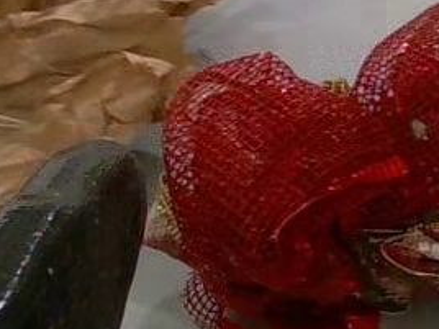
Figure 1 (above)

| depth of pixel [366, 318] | 0.11 m |
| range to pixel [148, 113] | 0.16 m |
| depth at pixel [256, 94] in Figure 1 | 0.11 m |
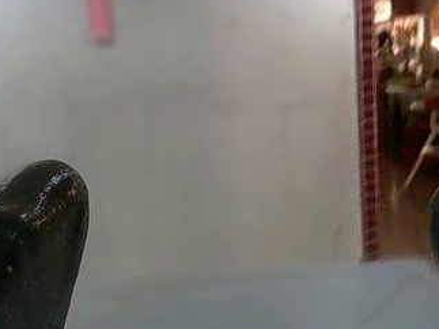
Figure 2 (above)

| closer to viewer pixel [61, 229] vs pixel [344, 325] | Pixel [61, 229] |
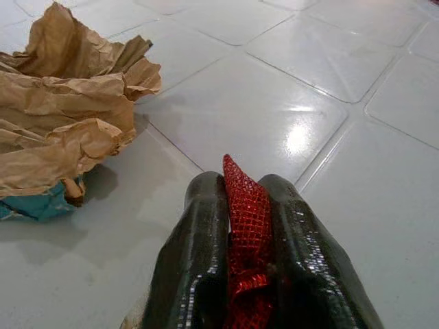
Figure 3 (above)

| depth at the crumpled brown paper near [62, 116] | 0.15 m |
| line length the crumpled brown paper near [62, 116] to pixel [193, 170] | 0.07 m |
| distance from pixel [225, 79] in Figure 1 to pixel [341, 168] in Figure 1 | 0.03 m |
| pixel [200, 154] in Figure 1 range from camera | 0.11 m |
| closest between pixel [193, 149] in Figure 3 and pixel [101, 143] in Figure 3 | Pixel [101, 143] in Figure 3 |
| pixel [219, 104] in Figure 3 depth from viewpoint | 0.19 m |
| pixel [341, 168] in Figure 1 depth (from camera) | 0.10 m |
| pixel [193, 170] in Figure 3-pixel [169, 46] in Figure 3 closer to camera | Pixel [193, 170] in Figure 3 |
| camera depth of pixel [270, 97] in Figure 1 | 0.11 m |
